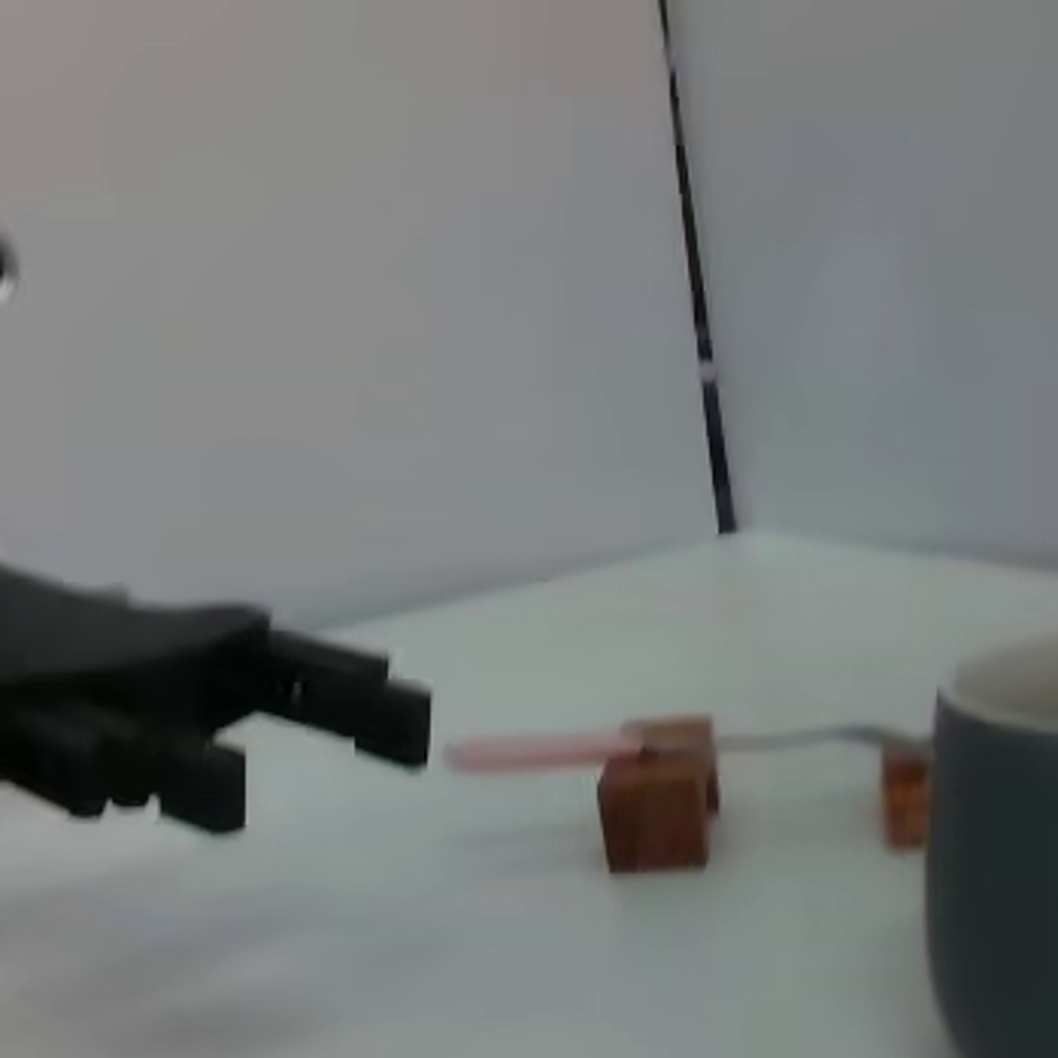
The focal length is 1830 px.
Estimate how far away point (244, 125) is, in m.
0.87
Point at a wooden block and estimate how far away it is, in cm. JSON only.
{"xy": [653, 801], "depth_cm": 52.5}
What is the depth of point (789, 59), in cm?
88.1
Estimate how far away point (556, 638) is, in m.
0.84
